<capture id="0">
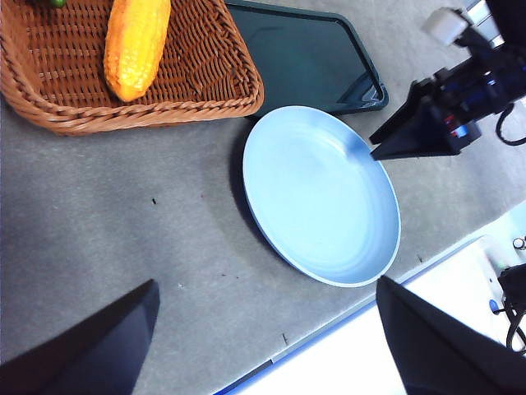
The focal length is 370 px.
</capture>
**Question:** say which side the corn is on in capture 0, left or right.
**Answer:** left

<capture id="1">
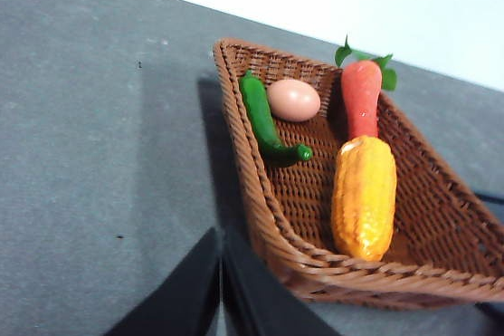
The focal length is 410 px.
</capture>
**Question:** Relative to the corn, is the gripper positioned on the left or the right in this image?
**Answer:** left

